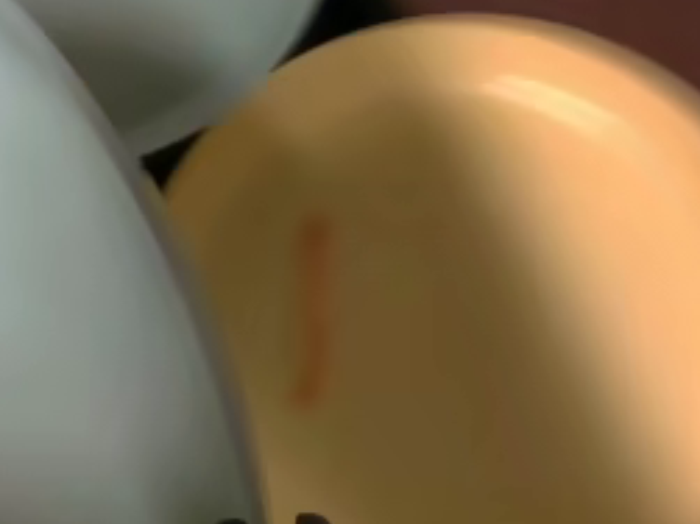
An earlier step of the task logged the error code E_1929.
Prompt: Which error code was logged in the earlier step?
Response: The error code logged was E_1929.

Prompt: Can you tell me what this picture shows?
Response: A blurry close-up shows a rounded, yellowish-orange dish or tray with a reddish streak on it, next to smooth pale grey shapes on the left.

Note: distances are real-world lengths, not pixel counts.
Prompt: Work out how far point (402, 274) is from point (285, 32).
Response: roughly 0.080 m

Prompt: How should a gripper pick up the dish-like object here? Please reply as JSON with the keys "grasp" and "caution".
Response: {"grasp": "pinch the raised rim on a clear side and keep it level while lifting", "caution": "move gently, since the surface looks smooth and may be slippery"}

Prompt: In this image, which is closer: point (59, 202) or point (402, 274)?
Response: point (59, 202)

Prompt: What's the depth of the yellow plate seen at (520, 358) in this frame?
Response: roughly 0.274 m

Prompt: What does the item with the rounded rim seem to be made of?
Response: It looks like smooth, glossy plastic or glazed ceramic, though the blur makes it hard to say which.

